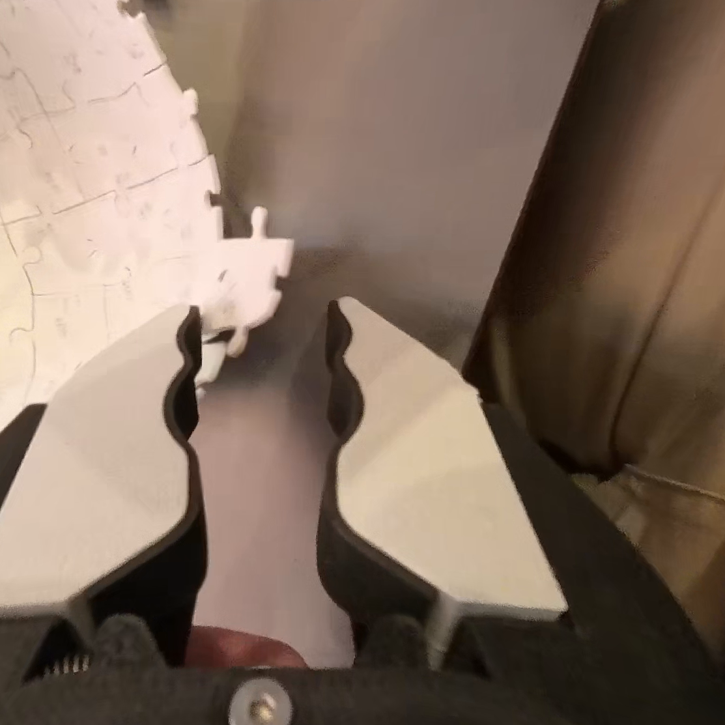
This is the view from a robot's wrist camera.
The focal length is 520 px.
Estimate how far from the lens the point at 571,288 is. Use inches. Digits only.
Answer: 6.8
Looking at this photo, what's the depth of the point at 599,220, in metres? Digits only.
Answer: 0.164
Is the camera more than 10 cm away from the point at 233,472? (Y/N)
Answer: Y
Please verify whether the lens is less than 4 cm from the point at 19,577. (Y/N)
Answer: N
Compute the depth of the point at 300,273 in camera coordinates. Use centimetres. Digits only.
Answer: 14.8
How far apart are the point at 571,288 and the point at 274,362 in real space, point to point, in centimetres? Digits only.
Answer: 9.2
